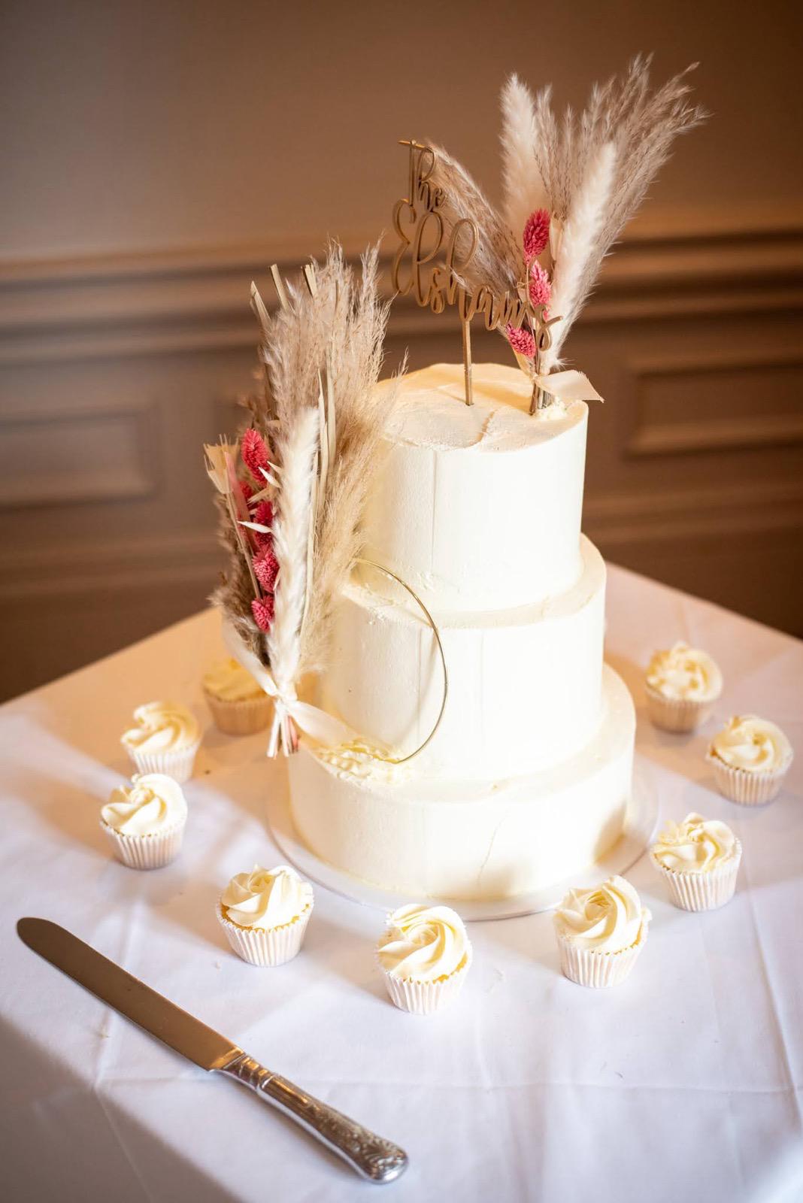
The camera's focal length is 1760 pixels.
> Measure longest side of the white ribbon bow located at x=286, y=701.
~11 centimetres
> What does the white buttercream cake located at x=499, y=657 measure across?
~20 centimetres
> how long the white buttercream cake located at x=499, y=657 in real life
~37 centimetres
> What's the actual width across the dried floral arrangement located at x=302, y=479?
~11 centimetres
